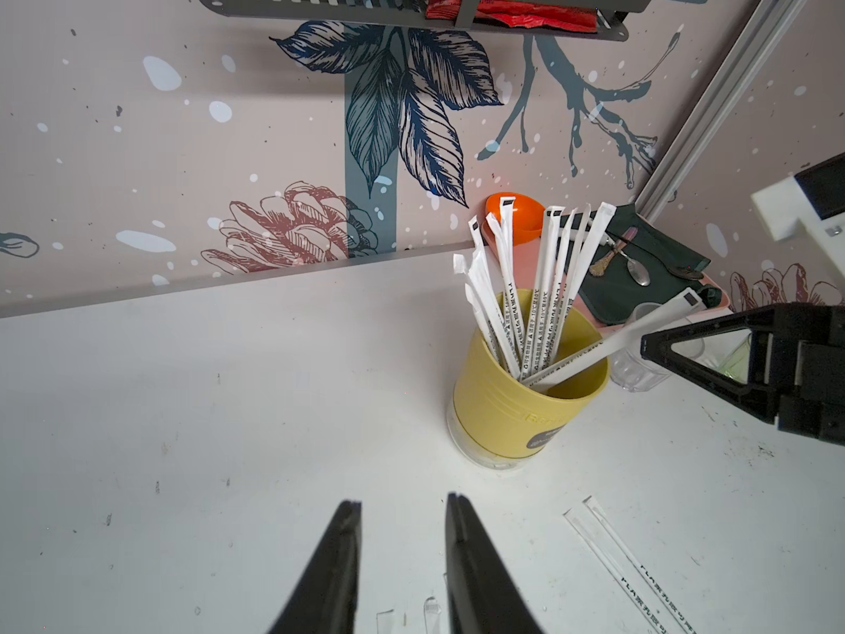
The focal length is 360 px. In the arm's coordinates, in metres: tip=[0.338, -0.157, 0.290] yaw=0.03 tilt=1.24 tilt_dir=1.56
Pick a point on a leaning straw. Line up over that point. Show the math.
Leaning straw: pixel (589, 349)
Where the gripper would land: (363, 624)
Error right in the picture: about 0.170 m
Error up in the picture: about 0.154 m
Picture right, in the arm's axes = (cos(yaw), sin(yaw)) = (cos(0.03), sin(0.03)) = (1.000, 0.030)
Picture up, in the arm's axes = (-sin(yaw), cos(yaw)) = (-0.030, 1.000)
Move = error right * picture right + error up * picture up = 0.170 * (1.000, 0.030) + 0.154 * (-0.030, 1.000) = (0.165, 0.159) m
Goal = tip + move = (0.338, -0.157) + (0.165, 0.159) = (0.503, 0.002) m
Length of the move = sqrt(0.165^2 + 0.159^2) = 0.229 m
Lined up before moving (within 0.02 m)? 0.229 >= 0.02, so no
